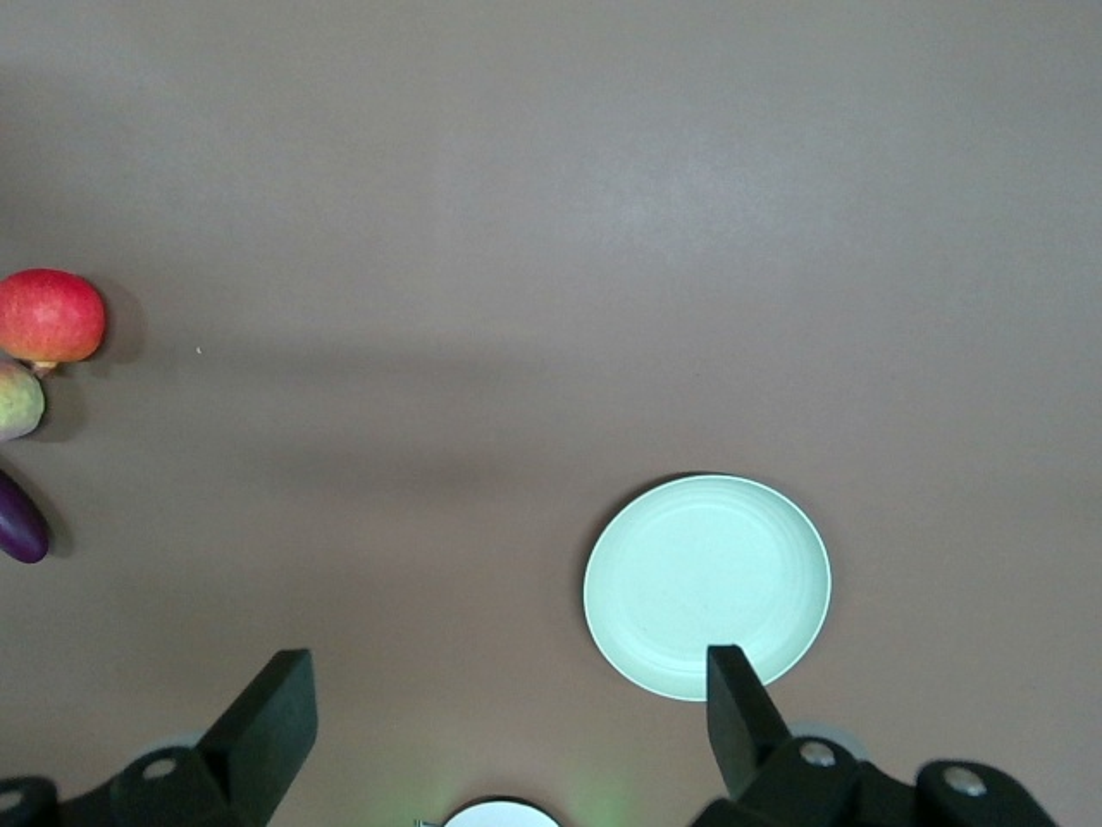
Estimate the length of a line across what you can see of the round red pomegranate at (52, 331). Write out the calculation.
True size ≈ 7.8 cm
Opposite edges: (52, 269), (52, 366)
Apparent size = 366 − 269 = 97 px
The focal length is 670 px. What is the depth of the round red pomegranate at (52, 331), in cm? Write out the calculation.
Depth = focal length × true size / apparent size = 670 × 7.8 / 97 = 53.9 cm
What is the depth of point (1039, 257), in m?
0.557
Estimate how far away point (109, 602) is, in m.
0.644
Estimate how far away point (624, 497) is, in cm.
61.2
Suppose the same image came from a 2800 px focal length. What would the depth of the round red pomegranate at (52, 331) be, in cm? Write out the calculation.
Depth = focal length × true size / apparent size = 2800 × 7.8 / 97 = 225.2 cm
